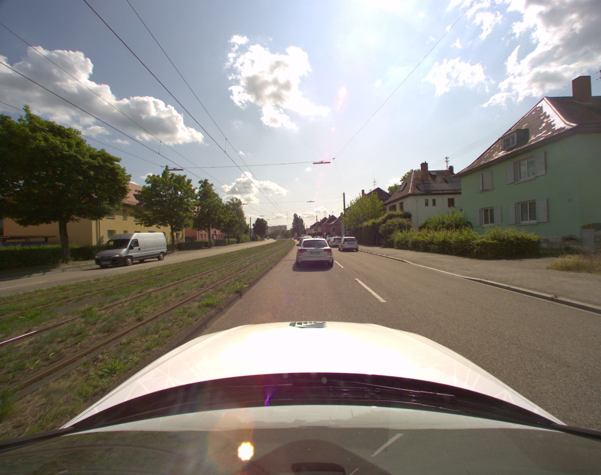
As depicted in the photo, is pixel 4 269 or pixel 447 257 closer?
pixel 447 257

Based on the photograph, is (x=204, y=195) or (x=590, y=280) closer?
(x=590, y=280)

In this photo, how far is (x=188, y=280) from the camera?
302 inches

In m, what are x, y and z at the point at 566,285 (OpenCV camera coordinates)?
(7.02, 1.31, 6.02)

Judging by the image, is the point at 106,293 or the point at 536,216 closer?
the point at 106,293

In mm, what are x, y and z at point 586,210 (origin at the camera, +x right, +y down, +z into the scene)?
(15803, -1448, 12586)

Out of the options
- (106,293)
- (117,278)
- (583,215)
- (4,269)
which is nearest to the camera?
(106,293)

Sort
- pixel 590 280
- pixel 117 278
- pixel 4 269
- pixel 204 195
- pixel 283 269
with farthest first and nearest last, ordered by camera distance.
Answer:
pixel 204 195, pixel 4 269, pixel 283 269, pixel 117 278, pixel 590 280

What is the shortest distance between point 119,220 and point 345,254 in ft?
98.0

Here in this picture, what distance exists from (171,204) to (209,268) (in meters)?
29.2

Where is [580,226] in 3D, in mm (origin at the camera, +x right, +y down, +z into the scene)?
(15464, -554, 12603)

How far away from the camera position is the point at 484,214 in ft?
63.5

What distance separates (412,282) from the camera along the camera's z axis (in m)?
7.31

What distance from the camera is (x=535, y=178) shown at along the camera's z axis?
48.7ft

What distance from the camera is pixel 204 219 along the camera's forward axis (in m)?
42.8

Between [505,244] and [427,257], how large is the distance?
12.6 feet

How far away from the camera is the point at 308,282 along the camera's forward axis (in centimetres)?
748

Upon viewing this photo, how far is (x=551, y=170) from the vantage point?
13.9 m

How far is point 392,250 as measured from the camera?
21.2m

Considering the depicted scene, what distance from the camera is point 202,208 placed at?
134ft

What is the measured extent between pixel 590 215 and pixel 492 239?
18.4ft

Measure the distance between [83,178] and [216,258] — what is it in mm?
10361

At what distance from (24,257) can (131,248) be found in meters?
7.11
